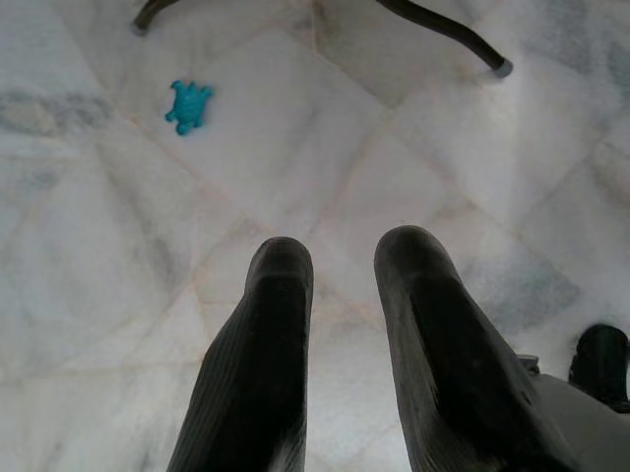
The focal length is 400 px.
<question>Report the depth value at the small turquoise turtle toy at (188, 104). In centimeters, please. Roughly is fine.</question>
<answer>68cm</answer>
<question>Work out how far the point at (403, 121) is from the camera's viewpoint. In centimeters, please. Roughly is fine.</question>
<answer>65cm</answer>
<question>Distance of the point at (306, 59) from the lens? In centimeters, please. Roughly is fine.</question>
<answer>68cm</answer>
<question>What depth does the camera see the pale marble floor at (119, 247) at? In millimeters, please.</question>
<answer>700mm</answer>
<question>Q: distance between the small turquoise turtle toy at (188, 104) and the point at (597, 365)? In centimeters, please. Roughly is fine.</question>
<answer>76cm</answer>
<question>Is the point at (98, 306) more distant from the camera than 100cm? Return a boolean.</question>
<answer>false</answer>
